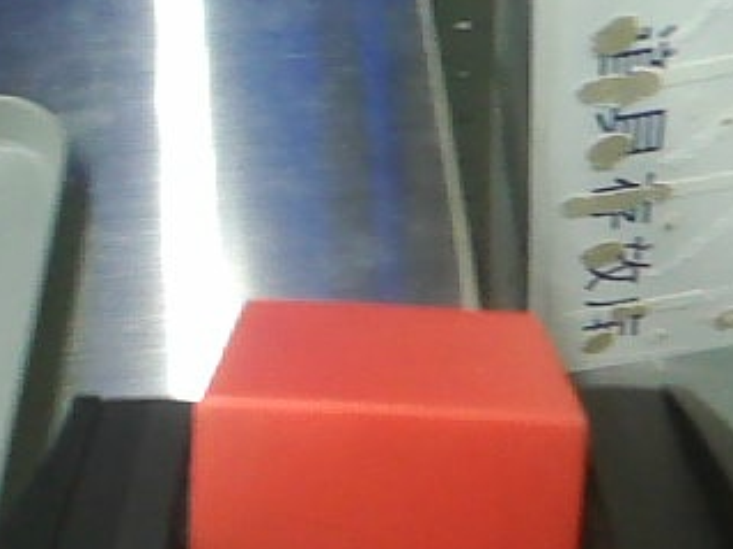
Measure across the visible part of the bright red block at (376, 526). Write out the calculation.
Real span ≈ 3.3 cm
Edges: (187, 526), (582, 526)
Span in pixels = 582 − 187 = 395 px
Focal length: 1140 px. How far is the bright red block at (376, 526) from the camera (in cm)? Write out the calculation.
Depth = focal length × real span ÷ span in pixels = 1140 × 3.3 ÷ 395 = 9.5 cm
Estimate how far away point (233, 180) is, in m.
0.384
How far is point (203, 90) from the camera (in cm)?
41.5
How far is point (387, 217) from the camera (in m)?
0.367
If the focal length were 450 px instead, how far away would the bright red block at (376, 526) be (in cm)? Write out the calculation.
Depth = focal length × real span ÷ span in pixels = 450 × 3.3 ÷ 395 = 3.8 cm
